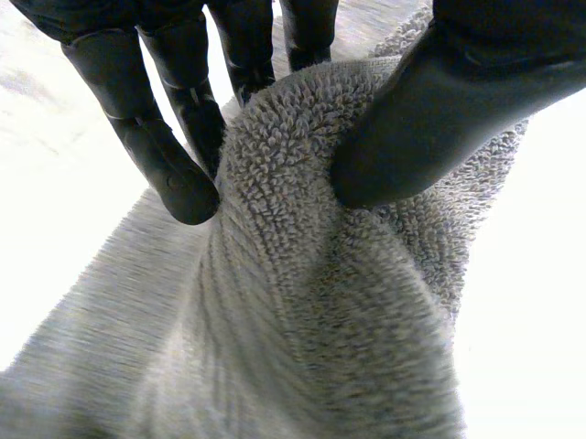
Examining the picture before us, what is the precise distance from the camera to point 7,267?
0.368 metres

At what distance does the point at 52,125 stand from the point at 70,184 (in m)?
0.133

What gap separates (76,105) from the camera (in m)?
0.529

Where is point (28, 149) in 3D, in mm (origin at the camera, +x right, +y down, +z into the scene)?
(-376, -104, 505)

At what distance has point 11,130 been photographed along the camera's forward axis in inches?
19.39

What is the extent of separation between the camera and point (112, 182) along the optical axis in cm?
39.5

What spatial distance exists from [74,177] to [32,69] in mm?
181

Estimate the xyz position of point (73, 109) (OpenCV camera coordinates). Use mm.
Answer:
(-325, -168, 526)

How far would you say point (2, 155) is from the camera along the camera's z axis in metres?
0.489

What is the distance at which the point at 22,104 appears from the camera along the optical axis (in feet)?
1.620

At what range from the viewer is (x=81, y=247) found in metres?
0.318

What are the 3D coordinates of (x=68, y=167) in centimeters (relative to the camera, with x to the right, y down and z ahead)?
(-30.9, -7.5, 48.9)

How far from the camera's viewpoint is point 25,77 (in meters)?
0.488

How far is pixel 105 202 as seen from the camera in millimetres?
365

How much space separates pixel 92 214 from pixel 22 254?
94 mm
